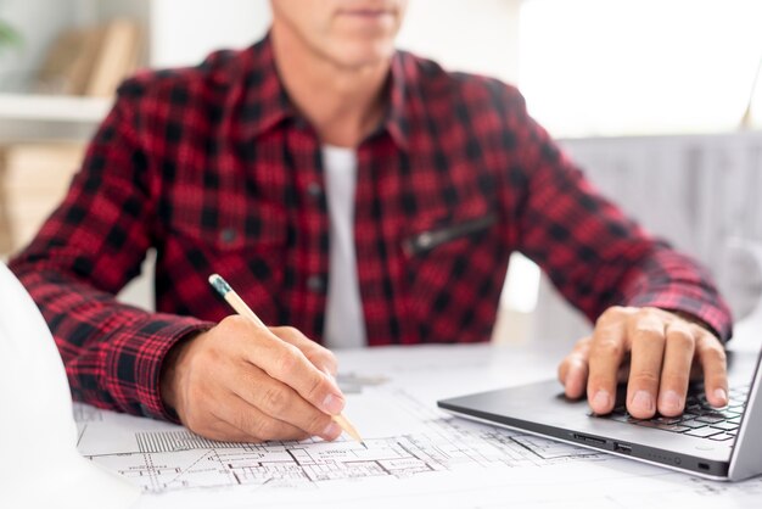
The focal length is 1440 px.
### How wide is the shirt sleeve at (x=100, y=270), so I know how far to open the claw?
18.4 cm

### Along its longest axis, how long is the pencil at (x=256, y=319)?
16.2 cm

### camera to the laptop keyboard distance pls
100.1 cm

